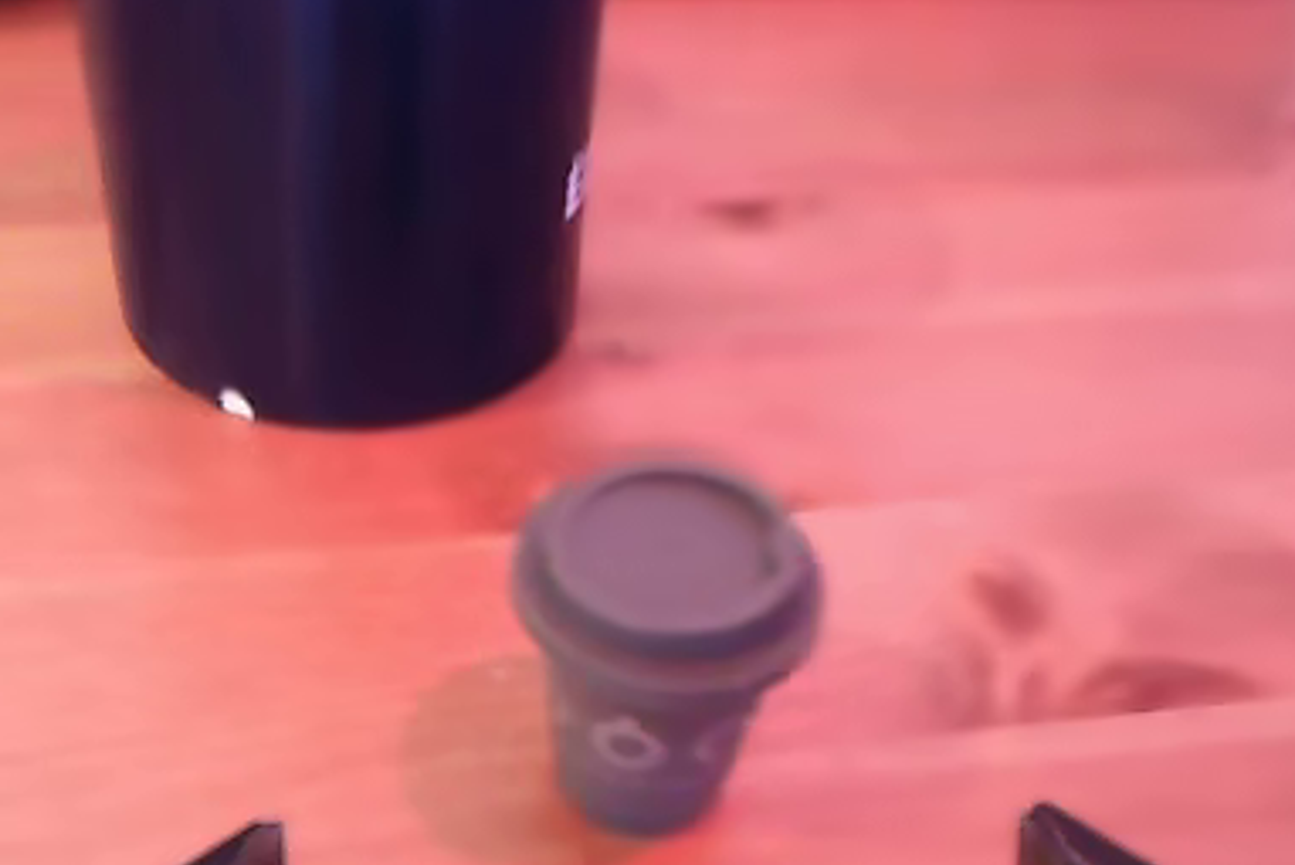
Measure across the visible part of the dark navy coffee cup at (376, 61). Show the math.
Real size ≈ 7.5 cm
Opposite edges: (86, 61), (594, 61)
Size in pixels = 594 - 86 = 508 px
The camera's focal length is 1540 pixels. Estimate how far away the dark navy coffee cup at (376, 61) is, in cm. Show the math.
Depth = focal length · real size / size in pixels = 1540 · 7.5 / 508 = 22.7 cm
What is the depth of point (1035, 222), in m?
0.315
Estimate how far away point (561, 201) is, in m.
0.248
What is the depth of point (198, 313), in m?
0.242
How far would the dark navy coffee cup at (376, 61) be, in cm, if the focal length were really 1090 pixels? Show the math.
Depth = focal length · real size / size in pixels = 1090 · 7.5 / 508 = 16.1 cm
